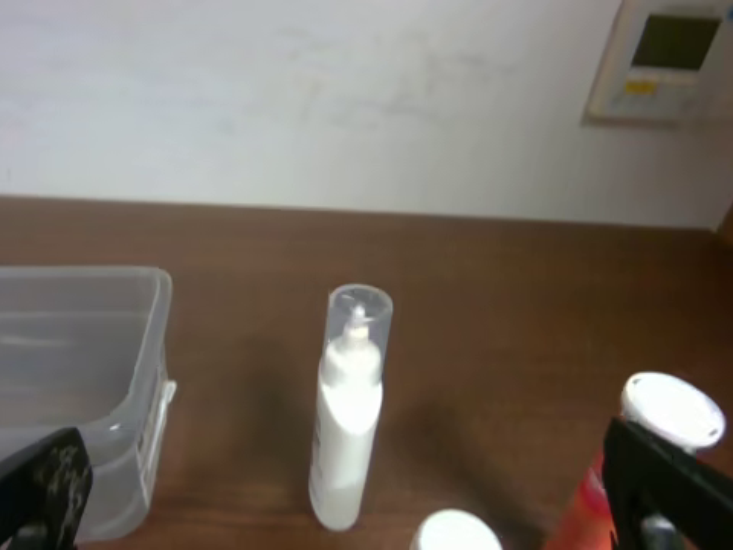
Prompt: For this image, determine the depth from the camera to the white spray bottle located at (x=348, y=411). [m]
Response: 0.229 metres

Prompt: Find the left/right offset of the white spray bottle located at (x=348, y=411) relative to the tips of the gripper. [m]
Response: 0.010 metres right

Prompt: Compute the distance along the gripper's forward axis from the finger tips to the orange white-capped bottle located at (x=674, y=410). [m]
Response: 0.078 metres

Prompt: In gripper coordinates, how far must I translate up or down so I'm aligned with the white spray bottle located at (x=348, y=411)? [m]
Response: 0.082 metres down

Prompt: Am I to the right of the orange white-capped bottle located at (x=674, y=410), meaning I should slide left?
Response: no

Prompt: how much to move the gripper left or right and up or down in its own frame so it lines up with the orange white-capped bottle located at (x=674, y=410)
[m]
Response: 0.133 metres right / 0.054 metres down

